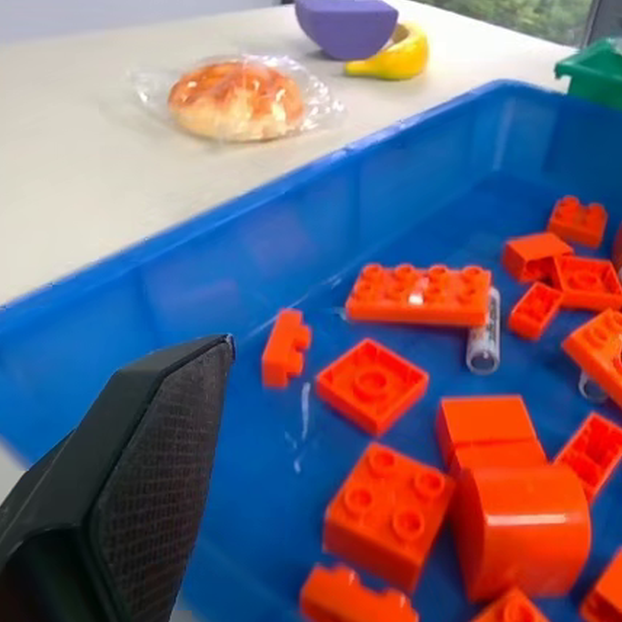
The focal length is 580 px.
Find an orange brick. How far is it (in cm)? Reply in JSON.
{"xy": [385, 515], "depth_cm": 16.9}
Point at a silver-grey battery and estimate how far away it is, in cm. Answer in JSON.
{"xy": [483, 352], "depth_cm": 23.7}
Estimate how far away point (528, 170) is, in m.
0.386
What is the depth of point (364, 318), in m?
0.257
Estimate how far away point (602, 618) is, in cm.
16.2
